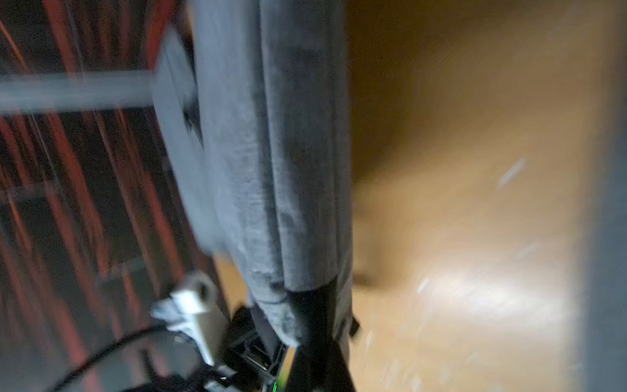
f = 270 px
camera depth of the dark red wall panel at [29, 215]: 0.617m.
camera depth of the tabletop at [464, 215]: 0.186m.
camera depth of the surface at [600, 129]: 0.130m.
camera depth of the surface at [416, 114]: 0.194m.
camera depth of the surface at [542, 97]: 0.142m.
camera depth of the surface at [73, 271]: 0.655m.
